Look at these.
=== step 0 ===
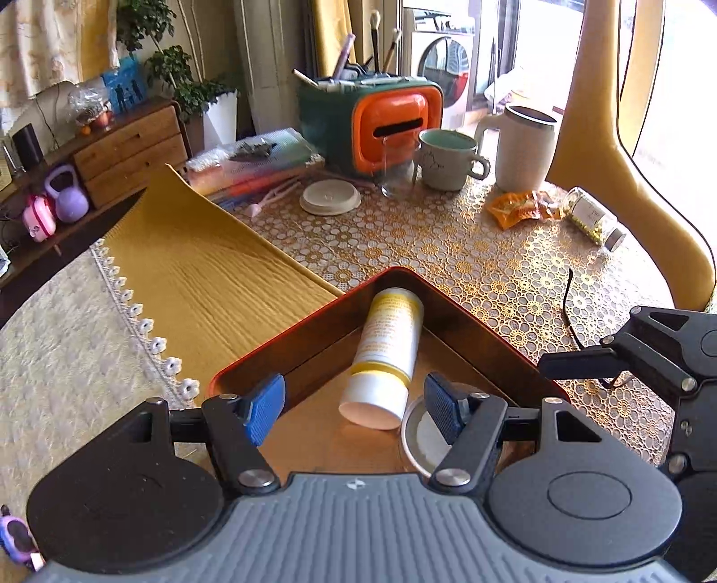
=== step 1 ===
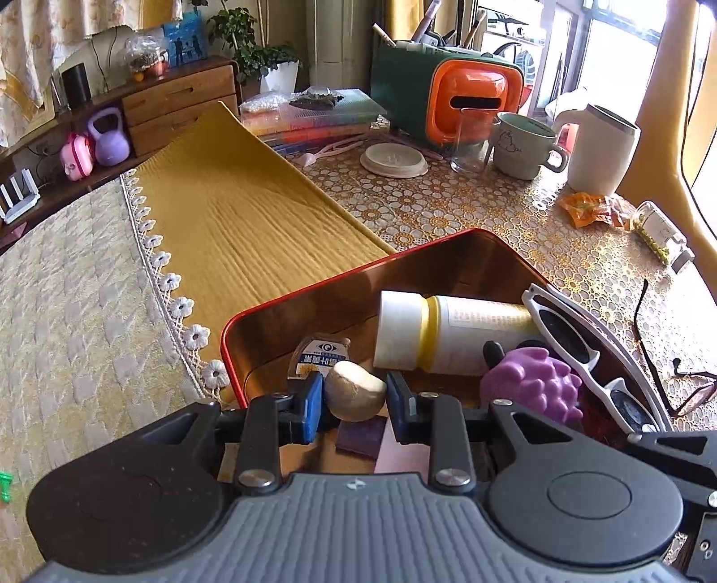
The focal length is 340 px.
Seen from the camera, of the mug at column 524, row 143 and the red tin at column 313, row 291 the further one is the mug.
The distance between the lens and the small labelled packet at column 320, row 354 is 7.3 in.
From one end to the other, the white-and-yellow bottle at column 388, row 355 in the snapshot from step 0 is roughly 4.3 in.
